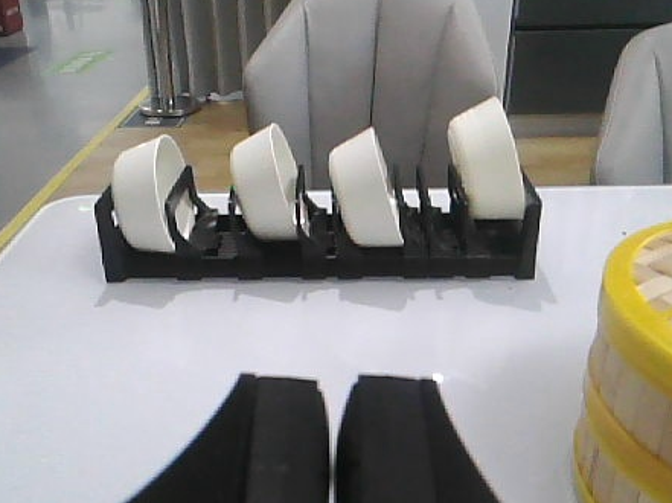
1. Compute the depth of the spot at pixel (x=372, y=70) in camera coordinates. I need it in m.
About 1.62 meters.
2. How far is the spot at pixel (x=640, y=262) from where the picture was taken (m)?
Approximately 0.42 meters.
3. Find the difference in distance from the camera, the spot at pixel (x=442, y=64) versus the spot at pixel (x=201, y=409). I need it in m.
Approximately 0.97 meters.
4. Need the closer of the spot at pixel (x=268, y=429) and the spot at pixel (x=334, y=136) to the camera.
That would be the spot at pixel (x=268, y=429).
5. Depth of the spot at pixel (x=460, y=84) from the viewer (m)?
Depth: 1.47 meters.
